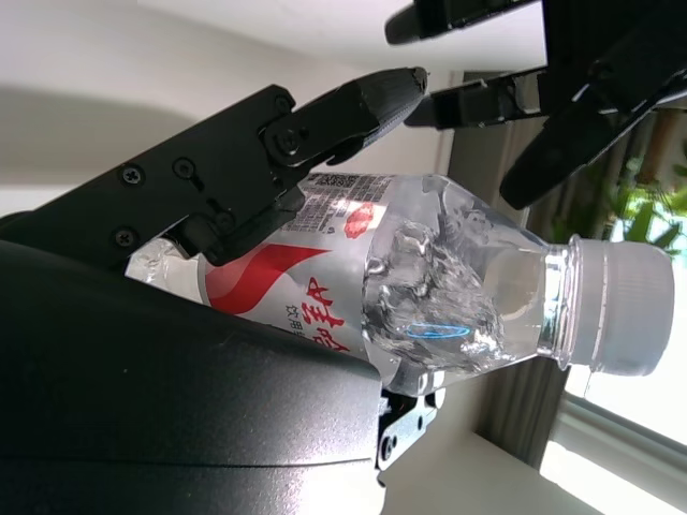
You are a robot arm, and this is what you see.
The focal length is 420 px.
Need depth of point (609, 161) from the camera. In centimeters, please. About 169.9 cm
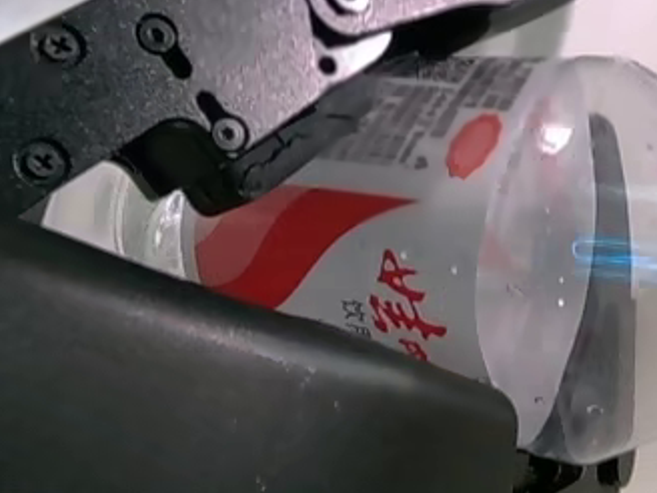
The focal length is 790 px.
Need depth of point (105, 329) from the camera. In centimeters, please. About 5.9 cm
